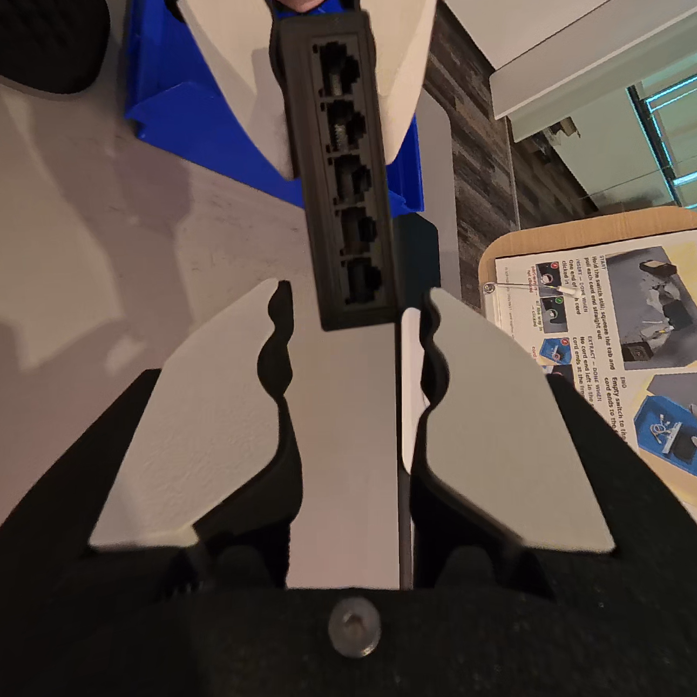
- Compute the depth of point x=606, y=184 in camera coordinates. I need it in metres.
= 4.468
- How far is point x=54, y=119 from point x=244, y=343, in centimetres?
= 33.7
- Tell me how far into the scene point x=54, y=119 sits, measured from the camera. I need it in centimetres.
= 31.6
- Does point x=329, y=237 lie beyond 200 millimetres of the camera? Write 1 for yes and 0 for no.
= 0
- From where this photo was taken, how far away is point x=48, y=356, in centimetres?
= 29.5
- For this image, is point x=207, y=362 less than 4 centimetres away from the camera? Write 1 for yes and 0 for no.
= 0
